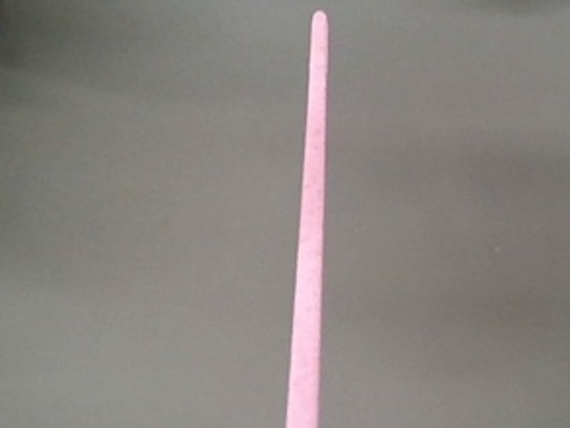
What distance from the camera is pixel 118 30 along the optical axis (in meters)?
0.514

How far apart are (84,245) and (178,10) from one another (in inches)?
7.26

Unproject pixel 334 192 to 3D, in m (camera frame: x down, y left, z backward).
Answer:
(-0.015, -0.036, -0.534)

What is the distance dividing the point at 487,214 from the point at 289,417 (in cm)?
38.7

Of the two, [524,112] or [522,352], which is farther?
[522,352]

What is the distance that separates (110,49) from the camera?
519 millimetres

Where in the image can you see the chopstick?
(307, 247)

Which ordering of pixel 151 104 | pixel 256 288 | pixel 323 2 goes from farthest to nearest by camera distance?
pixel 256 288, pixel 151 104, pixel 323 2

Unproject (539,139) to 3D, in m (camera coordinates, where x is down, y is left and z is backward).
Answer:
(-0.050, -0.173, -0.504)

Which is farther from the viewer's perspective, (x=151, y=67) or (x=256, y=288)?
(x=256, y=288)

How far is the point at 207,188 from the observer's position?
0.544 metres

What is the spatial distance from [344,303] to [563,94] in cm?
21.4

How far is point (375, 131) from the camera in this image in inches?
20.31

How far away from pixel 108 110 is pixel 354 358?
0.835 ft

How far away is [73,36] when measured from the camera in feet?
1.702

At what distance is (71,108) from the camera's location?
0.536 m

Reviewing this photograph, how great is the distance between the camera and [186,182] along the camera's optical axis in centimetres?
54.5

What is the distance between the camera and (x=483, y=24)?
485 mm
